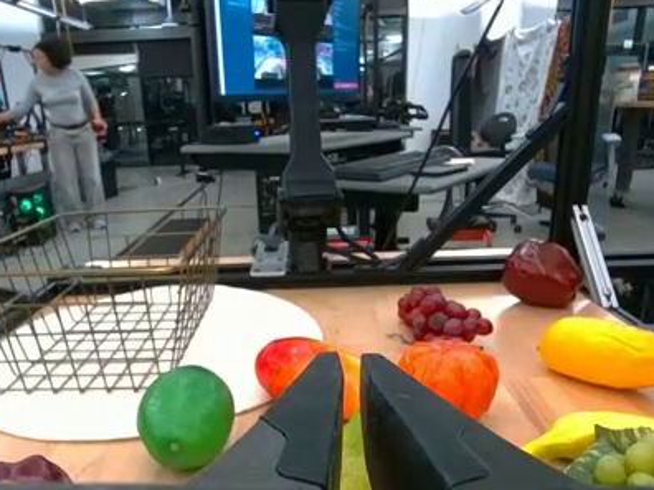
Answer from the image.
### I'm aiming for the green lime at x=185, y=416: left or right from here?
Left, I think.

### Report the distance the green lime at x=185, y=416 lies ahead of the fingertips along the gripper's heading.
Still 20.8 centimetres.

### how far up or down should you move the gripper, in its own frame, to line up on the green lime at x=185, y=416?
Target offset 14.3 centimetres down.

